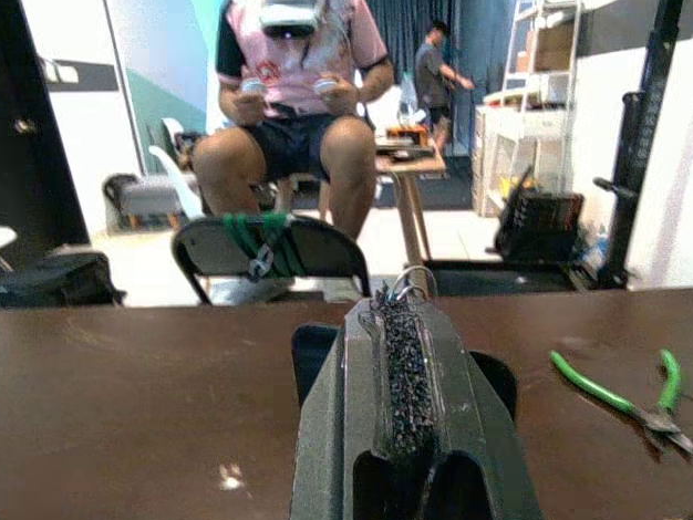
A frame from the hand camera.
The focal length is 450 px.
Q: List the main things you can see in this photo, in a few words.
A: Gripper, pliers, brown table, chairs, two people, shelves, bags
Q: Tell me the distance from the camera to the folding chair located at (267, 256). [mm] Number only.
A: 855
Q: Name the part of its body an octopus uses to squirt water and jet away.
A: An octopus jets away by squirting water through its siphon.
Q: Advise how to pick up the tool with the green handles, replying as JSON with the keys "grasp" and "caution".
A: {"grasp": "Close the gripper around one green handle and lift straight up", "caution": "Keep clear of the metal jaws and expect the handles to swing"}
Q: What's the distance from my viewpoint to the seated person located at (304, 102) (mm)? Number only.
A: 1130
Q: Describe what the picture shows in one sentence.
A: A dark gripper reaches over a brown table with green-handled pliers on it, while a person in a headset and pink shirt sits facing it and another person stands in the background.
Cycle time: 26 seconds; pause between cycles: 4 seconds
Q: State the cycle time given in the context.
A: The cycle time is 26 seconds.
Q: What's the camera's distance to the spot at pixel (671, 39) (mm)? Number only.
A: 1048
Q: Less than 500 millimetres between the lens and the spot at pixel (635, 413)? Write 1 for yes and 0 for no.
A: 1
